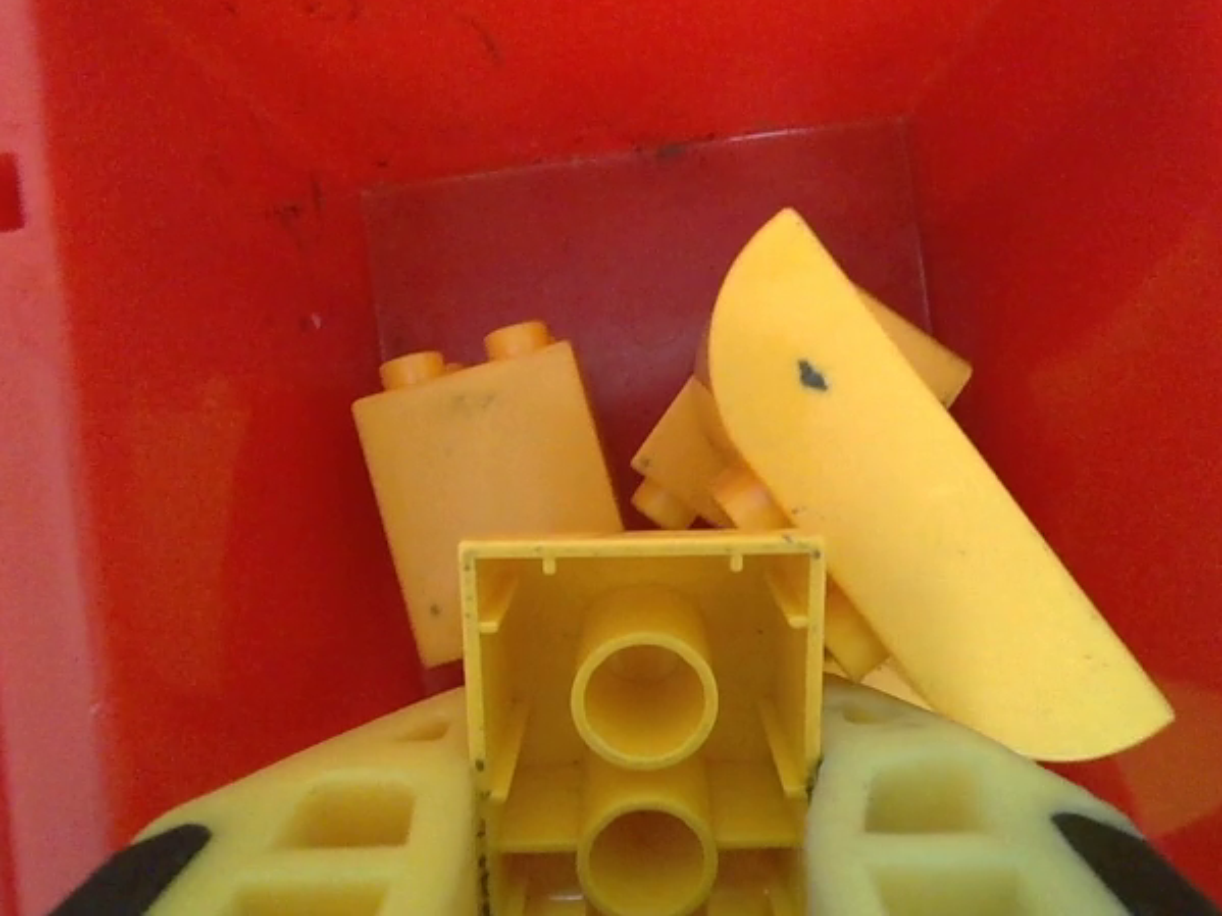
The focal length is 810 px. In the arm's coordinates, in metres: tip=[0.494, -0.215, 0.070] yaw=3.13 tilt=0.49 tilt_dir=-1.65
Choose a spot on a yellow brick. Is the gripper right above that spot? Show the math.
Yellow brick: pixel (643, 702)
Going straight down, the gripper lands at: (653, 725)
Error right in the picture ~ -0.002 m
Error up in the picture ~ 0.007 m
Picture right, in the arm's axes = (cos(yaw), sin(yaw)) = (cos(3.13), sin(3.13)) = (-1.000, 0.012)
Picture up, in the arm's axes = (-sin(yaw), cos(yaw)) = (-0.012, -1.000)
Move = error right * picture right + error up * picture up = -0.002 * (-1.000, 0.012) + 0.007 * (-0.012, -1.000) = (0.002, -0.007) m
Goal = tip + move = (0.494, -0.215) + (0.002, -0.007) = (0.496, -0.222) m
Length of the move = sqrt(0.002**2 + (-0.007)**2) = 0.007 m
Lined up (within 0.02 m)? 0.007 < 0.02, so yes
